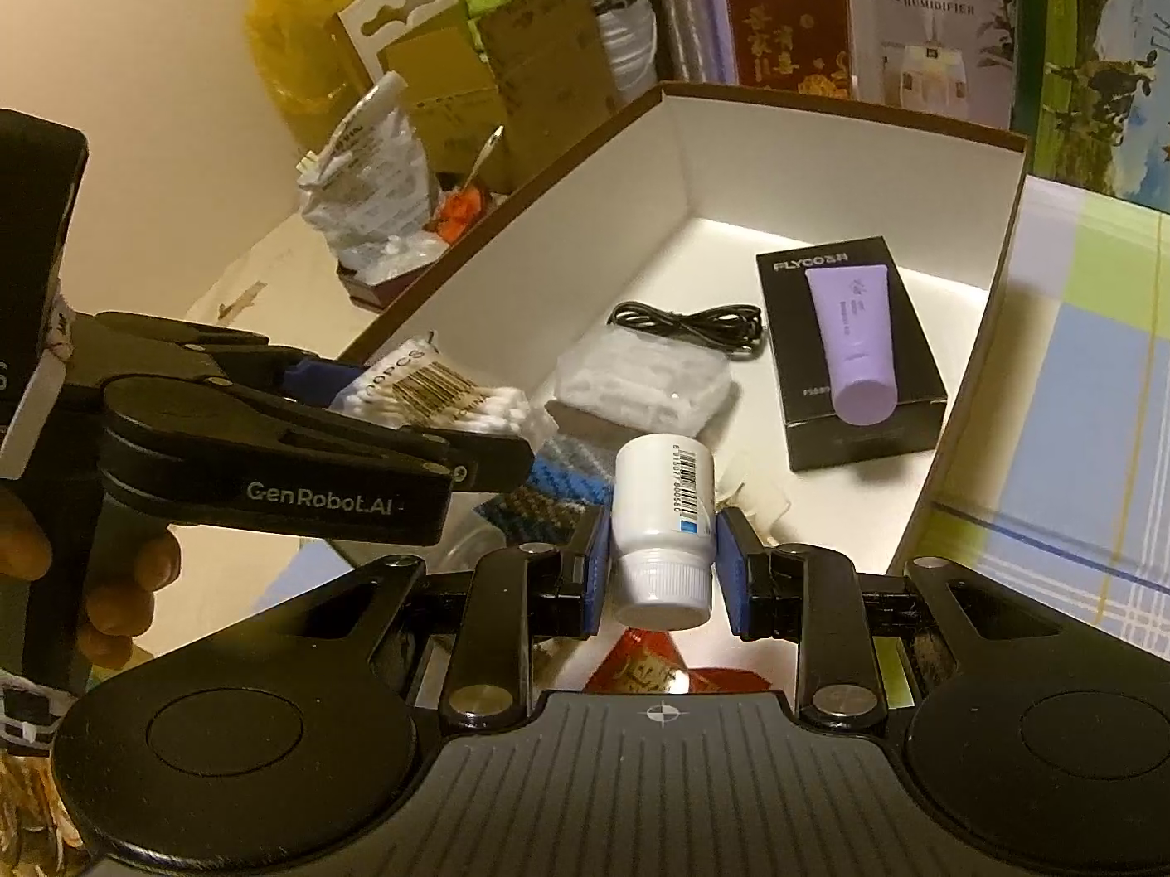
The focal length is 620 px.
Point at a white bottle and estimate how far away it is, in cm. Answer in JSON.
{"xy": [665, 474], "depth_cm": 13.5}
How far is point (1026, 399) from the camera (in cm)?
30.0
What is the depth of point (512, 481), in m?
0.17
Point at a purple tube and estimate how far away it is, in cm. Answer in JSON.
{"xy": [850, 298], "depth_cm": 29.0}
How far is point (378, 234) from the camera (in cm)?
97.0
